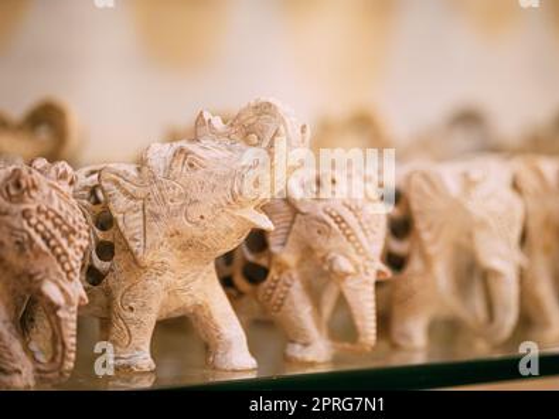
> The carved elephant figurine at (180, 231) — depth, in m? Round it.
The range from the camera to the carved elephant figurine at (180, 231) is 0.51 m.
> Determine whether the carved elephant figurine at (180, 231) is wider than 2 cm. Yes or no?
yes
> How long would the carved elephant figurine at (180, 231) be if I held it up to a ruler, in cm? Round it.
Along its longest axis, the carved elephant figurine at (180, 231) measures 10 cm.
